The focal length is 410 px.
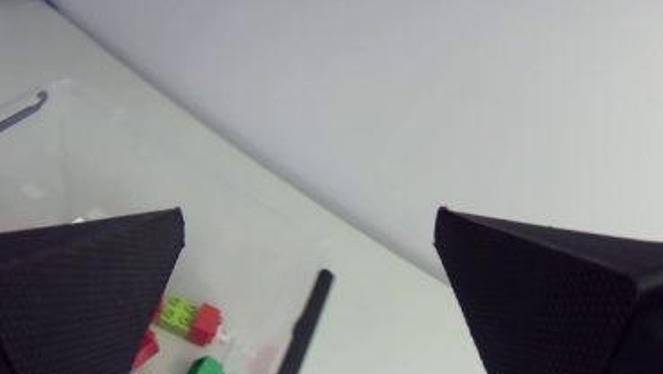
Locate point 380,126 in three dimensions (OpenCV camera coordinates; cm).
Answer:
(6.4, -7.9, 53.4)

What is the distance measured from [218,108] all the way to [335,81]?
20.6cm

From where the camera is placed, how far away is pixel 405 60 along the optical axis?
0.48m

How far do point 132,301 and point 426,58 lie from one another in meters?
0.46

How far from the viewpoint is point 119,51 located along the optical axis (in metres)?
0.64

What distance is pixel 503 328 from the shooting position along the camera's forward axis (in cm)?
7.5

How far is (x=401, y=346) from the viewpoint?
0.48m

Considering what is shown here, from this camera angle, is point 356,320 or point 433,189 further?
point 433,189

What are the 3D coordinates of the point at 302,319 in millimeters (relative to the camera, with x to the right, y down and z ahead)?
(-17, 84, 248)

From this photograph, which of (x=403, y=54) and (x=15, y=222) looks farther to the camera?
(x=403, y=54)

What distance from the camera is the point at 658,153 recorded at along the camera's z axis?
0.40 metres

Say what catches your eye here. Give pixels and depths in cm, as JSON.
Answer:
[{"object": "bricks", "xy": [196, 324], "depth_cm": 35.8}]

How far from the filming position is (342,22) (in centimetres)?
48.1

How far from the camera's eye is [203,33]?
1.840ft

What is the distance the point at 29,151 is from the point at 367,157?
1.370 ft

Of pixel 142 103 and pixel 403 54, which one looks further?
pixel 142 103

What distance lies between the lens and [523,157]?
0.48 m

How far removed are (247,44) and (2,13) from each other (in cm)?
54.2
